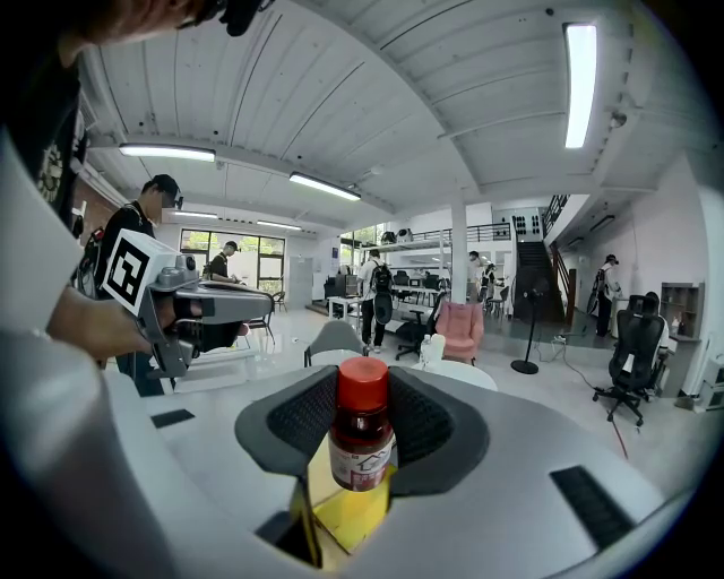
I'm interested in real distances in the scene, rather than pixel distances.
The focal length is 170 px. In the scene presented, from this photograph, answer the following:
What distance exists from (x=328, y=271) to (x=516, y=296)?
5.682m

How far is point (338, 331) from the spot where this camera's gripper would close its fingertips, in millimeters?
1487

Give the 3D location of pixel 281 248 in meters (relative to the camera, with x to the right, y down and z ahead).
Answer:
(-2.867, -1.278, 5.579)

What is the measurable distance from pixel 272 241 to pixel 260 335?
11.420 feet

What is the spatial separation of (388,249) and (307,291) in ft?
11.588

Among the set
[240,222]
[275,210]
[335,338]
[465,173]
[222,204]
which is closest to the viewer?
[335,338]

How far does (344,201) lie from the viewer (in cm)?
370.2

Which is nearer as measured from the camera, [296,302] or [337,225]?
[337,225]

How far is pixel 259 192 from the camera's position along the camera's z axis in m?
3.066

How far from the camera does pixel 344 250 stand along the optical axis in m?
5.578

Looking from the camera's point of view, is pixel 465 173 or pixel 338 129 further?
pixel 465 173

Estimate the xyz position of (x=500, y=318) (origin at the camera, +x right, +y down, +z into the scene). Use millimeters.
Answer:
(3351, 820, 3528)

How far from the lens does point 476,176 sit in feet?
7.254

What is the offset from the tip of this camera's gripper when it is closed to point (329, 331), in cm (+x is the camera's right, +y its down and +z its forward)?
(-30.1, 37.4, 141.0)

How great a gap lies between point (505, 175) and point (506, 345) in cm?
275.0

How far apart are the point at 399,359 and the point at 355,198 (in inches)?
103.57

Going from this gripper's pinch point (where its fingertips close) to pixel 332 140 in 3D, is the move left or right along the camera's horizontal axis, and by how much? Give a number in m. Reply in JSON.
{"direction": "left", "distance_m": 0.391}

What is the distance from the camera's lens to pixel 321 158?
215.2 cm

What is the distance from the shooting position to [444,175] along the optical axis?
2.376 meters

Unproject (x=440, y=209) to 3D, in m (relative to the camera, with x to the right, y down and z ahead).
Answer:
(1.590, -1.556, 3.222)

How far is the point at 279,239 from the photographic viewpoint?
5.530 m

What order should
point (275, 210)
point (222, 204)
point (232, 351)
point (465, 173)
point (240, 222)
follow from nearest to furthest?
1. point (232, 351)
2. point (465, 173)
3. point (222, 204)
4. point (275, 210)
5. point (240, 222)

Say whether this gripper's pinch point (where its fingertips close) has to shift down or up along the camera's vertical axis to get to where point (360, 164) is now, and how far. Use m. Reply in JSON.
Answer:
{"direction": "up", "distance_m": 1.886}

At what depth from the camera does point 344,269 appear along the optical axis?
17.950 ft

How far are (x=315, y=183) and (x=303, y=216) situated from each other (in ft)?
7.871

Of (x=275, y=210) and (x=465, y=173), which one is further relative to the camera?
(x=275, y=210)

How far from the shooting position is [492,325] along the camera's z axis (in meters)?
3.072
